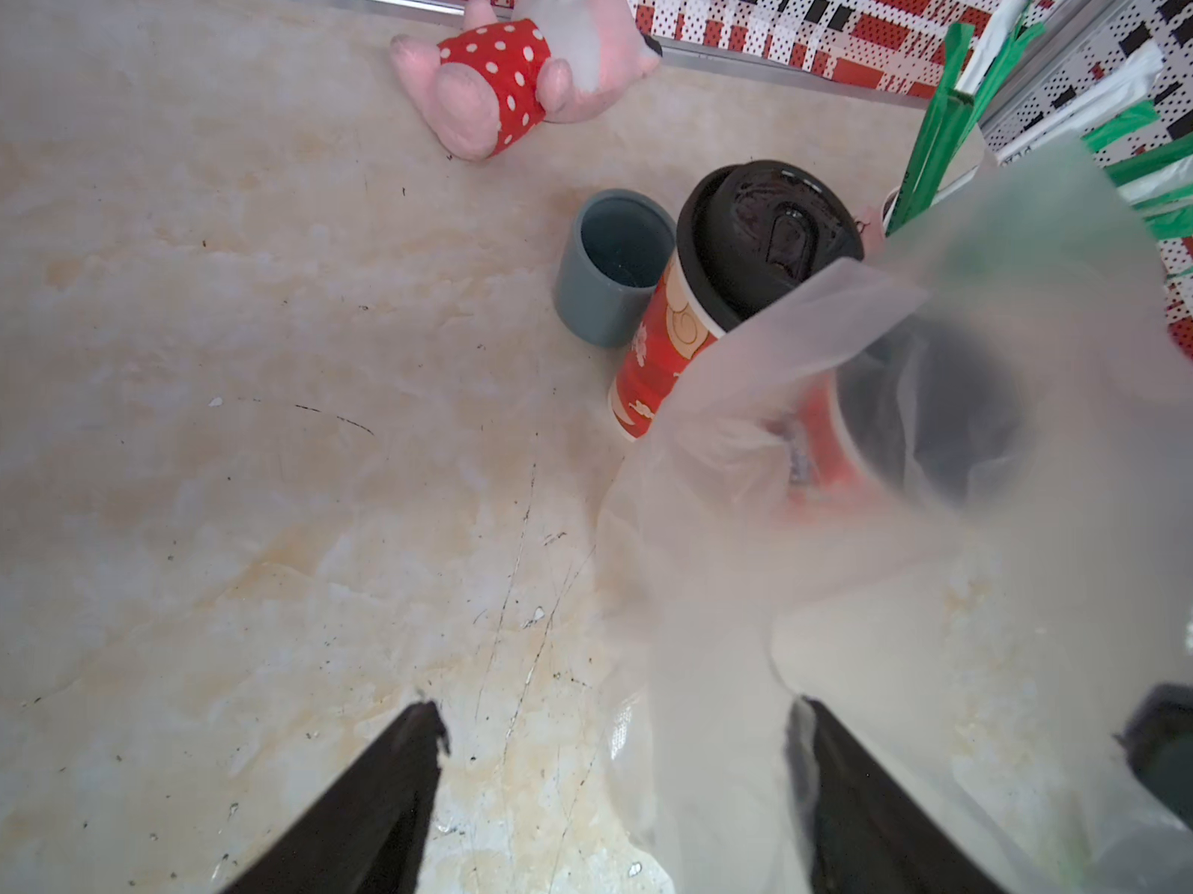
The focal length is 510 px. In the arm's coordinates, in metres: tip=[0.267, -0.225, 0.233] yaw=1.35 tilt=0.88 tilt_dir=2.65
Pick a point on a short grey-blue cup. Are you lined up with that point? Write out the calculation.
Short grey-blue cup: at (621, 235)
Spot straight below the gripper: (497, 678)
Error right in the picture ≈ 0.061 m
Error up in the picture ≈ 0.269 m
Picture right, in the arm's axes = (cos(yaw), sin(yaw)) = (cos(1.35), sin(1.35)) = (0.219, 0.976)
Picture up, in the arm's axes = (-sin(yaw), cos(yaw)) = (-0.976, 0.219)
Move = error right × picture right + error up × picture up = 0.061 × (0.219, 0.976) + 0.269 × (-0.976, 0.219) = (-0.249, 0.118) m
Goal = tip + move = (0.267, -0.225) + (-0.249, 0.118) = (0.018, -0.107) m
Distance to move = √((-0.249)² + 0.118²) = 0.276 m
Lined up (within 0.02 m)? 0.276 ≥ 0.02, so no
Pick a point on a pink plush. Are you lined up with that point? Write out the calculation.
Pink plush: at (551, 64)
Spot straight below the gripper: (497, 678)
Error right in the picture ≈ 0.001 m
Error up in the picture ≈ 0.368 m
Picture right, in the arm's axes = (cos(yaw), sin(yaw)) = (cos(1.35), sin(1.35)) = (0.219, 0.976)
Picture up, in the arm's axes = (-sin(yaw), cos(yaw)) = (-0.976, 0.219)
Move = error right × picture right + error up × picture up = 0.001 × (0.219, 0.976) + 0.368 × (-0.976, 0.219) = (-0.359, 0.082) m
Goal = tip + move = (0.267, -0.225) + (-0.359, 0.082) = (-0.092, -0.143) m
Distance to move = √((-0.359)² + 0.082²) = 0.368 m
Lined up (within 0.02 m)? 0.368 ≥ 0.02, so no
